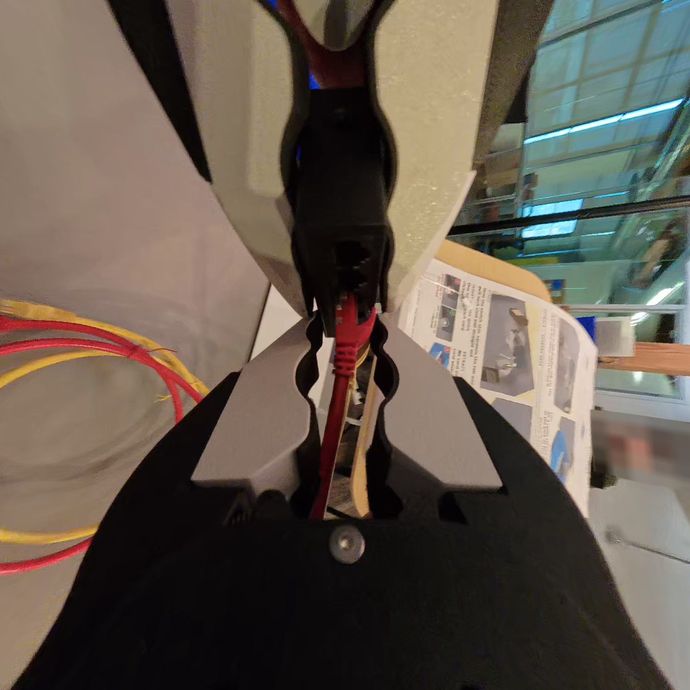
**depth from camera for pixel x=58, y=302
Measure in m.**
0.209 m

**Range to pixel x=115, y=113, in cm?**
22.9 cm

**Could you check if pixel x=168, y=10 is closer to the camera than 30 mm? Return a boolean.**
False

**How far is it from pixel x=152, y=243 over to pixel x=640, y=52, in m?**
6.782 m

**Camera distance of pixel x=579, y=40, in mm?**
3943 mm

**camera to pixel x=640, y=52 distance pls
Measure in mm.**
3928 mm

